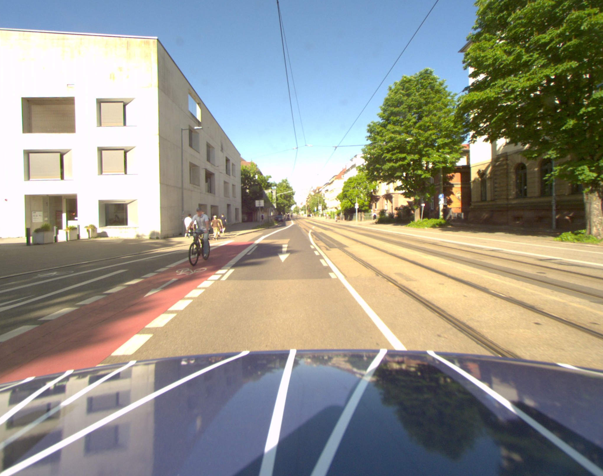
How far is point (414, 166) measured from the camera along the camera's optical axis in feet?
79.9

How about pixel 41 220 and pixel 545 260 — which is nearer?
pixel 545 260

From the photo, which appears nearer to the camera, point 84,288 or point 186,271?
point 84,288

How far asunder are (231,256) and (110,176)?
12844mm

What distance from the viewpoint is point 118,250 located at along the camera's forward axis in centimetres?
1322

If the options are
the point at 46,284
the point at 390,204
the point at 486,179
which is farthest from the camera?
the point at 390,204

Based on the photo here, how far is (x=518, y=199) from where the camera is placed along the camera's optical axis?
2277 cm

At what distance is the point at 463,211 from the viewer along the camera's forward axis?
3538cm

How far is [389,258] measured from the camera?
9.56 metres

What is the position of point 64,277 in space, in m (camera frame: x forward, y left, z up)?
(7.76, 6.98, -1.16)

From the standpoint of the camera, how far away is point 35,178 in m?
17.4

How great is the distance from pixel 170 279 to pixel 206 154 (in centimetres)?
2327

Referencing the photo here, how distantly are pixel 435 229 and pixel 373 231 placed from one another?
6760mm

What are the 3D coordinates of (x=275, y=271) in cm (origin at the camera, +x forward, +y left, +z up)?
(780, 76, -95)

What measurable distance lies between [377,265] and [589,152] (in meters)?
11.7

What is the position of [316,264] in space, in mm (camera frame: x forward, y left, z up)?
(8604, -444, -816)

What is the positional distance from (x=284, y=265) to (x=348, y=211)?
52969 mm

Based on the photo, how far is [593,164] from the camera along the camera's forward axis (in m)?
11.8

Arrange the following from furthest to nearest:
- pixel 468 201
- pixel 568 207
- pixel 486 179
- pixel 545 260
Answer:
pixel 468 201, pixel 486 179, pixel 568 207, pixel 545 260

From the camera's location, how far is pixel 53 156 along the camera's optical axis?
56.9ft

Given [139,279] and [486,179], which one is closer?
[139,279]

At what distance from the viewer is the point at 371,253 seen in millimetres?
10771

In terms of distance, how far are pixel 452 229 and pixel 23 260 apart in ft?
90.2
